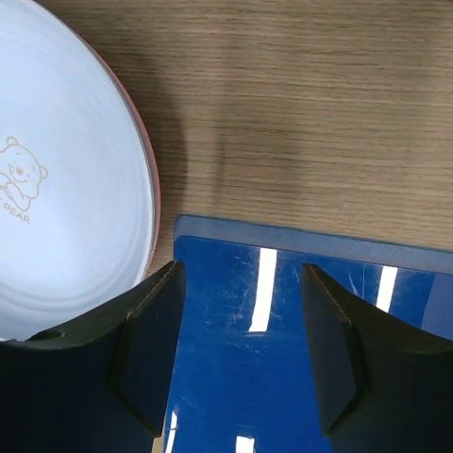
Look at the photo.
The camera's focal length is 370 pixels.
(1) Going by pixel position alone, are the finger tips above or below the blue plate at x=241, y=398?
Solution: above
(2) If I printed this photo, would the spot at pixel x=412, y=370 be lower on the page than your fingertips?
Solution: yes
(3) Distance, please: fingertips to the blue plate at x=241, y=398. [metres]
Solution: 0.14 m
